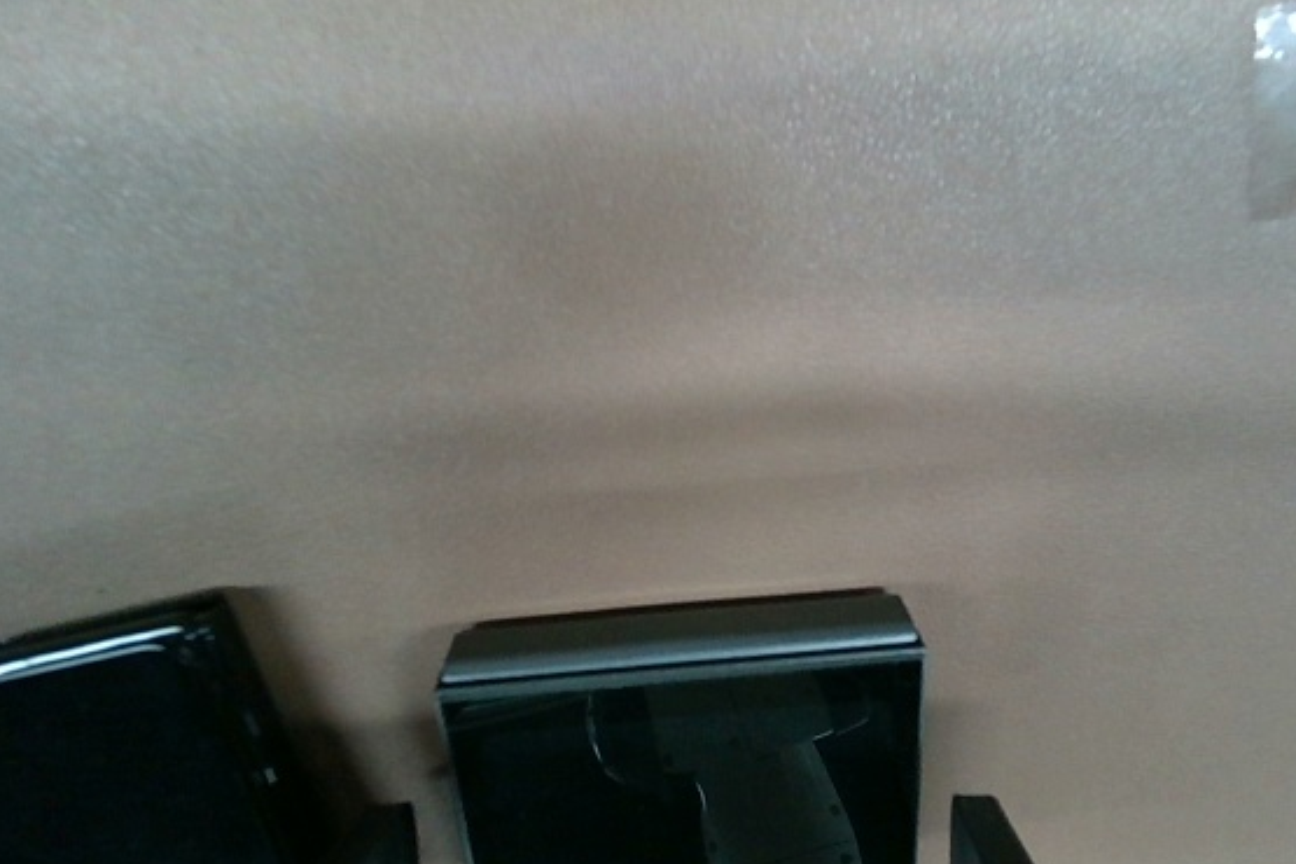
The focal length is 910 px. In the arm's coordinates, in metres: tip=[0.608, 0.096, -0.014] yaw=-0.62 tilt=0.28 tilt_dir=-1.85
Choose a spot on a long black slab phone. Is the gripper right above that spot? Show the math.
Long black slab phone: pixel (122, 781)
Spot straight below the gripper: (688, 817)
Error right in the picture ~ -0.084 m
Error up in the picture ~ 0.028 m
Picture right, in the arm's axes = (cos(yaw), sin(yaw)) = (cos(-0.62), sin(-0.62)) = (0.814, -0.581)
Picture up, in the arm's axes = (-sin(yaw), cos(yaw)) = (0.581, 0.814)
Move = error right * picture right + error up * picture up = -0.084 * (0.814, -0.581) + 0.028 * (0.581, 0.814) = (-0.052, 0.072) m
New position = tip + move = (0.608, 0.096) + (-0.052, 0.072) = (0.556, 0.168) m
Length of the move = sqrt((-0.052)**2 + 0.072**2) = 0.089 m
Lined up (within 0.02 m)? 0.089 >= 0.02, so no
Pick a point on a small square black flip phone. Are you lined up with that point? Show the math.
Small square black flip phone: pixel (680, 804)
Spot straight below the gripper: (688, 817)
Error right in the picture ~ -0.001 m
Error up in the picture ~ 0.020 m
Picture right, in the arm's axes = (cos(yaw), sin(yaw)) = (cos(-0.62), sin(-0.62)) = (0.814, -0.581)
Picture up, in the arm's axes = (-sin(yaw), cos(yaw)) = (0.581, 0.814)
Move = error right * picture right + error up * picture up = -0.001 * (0.814, -0.581) + 0.020 * (0.581, 0.814) = (0.011, 0.017) m
New position = tip + move = (0.608, 0.096) + (0.011, 0.017) = (0.619, 0.113) m
Length of the move = sqrt(0.011**2 + 0.017**2) = 0.02025 m
Lined up (within 0.02 m)? 0.02025 >= 0.02, so no
